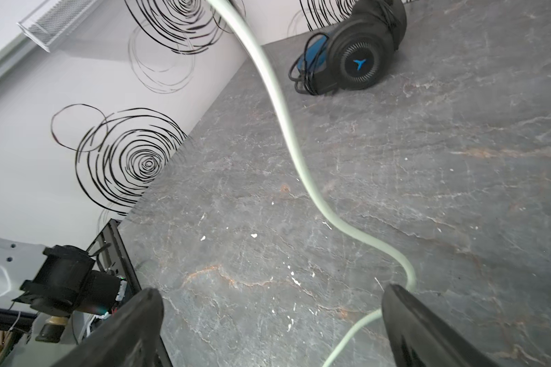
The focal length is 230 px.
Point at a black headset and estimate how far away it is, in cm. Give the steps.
Pixel: (346, 60)
Endpoints: (335, 28), (377, 81)
Size in the image = √((377 − 335)² + (81 − 28)²) = 68 px
Real size ≈ 9.9 cm
Distance from the camera = focal length × real size ÷ size in the image = 230 × 9.9 ÷ 68 = 33.5 cm
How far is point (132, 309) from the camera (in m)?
0.078
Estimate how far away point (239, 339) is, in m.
0.274
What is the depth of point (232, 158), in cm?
50.7
